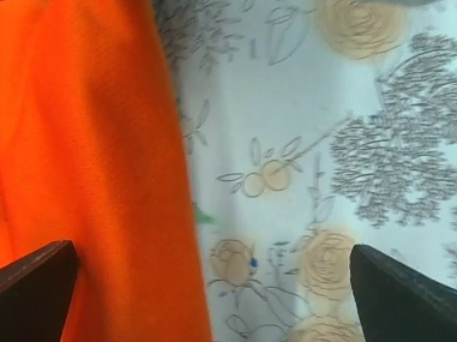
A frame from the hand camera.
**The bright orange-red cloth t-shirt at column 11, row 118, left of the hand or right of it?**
Left for the bright orange-red cloth t-shirt at column 11, row 118.

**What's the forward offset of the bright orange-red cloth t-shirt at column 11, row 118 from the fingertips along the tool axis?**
That'd be 3.9cm.

